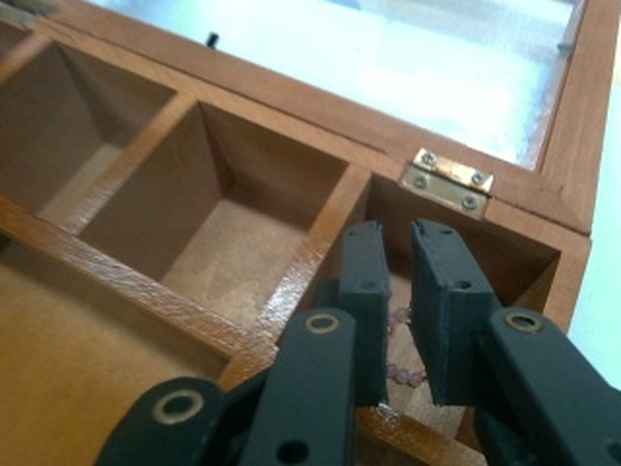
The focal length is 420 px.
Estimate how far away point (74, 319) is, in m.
0.153
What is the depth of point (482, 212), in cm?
12.0
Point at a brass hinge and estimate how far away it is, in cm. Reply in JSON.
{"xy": [439, 179], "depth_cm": 12.5}
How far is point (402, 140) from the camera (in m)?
0.133
